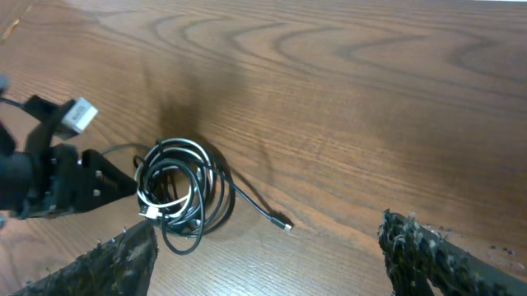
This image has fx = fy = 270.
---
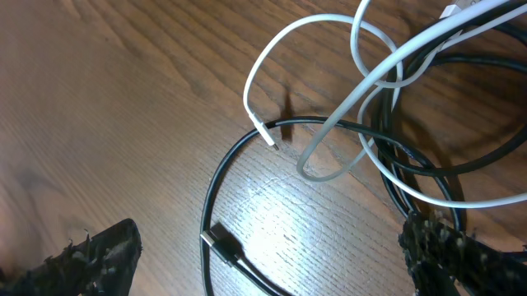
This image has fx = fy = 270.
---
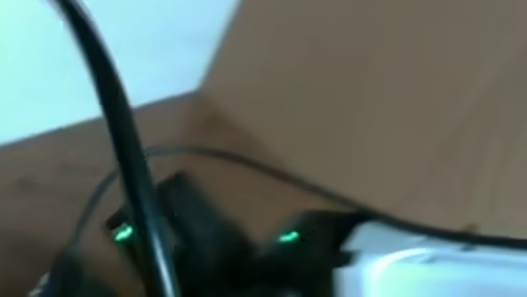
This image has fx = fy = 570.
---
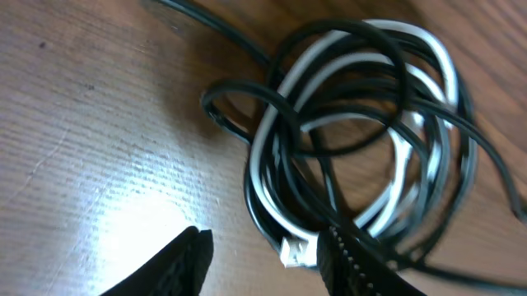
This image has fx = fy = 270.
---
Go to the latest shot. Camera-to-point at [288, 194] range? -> Roughly 129 millimeters
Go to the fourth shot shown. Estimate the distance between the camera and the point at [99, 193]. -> Roughly 122 millimeters
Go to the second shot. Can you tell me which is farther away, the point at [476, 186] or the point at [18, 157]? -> The point at [18, 157]
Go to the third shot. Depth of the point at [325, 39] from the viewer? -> Roughly 947 millimeters
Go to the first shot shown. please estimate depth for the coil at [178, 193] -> Roughly 378 millimeters
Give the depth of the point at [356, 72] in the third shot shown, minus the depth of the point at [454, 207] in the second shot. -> 800 millimeters
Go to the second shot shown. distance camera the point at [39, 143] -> Roughly 314 millimeters
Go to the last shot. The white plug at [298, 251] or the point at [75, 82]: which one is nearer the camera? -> The point at [75, 82]
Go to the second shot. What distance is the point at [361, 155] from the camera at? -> Roughly 155 millimeters
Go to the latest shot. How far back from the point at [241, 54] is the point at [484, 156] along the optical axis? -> Roughly 53 millimeters
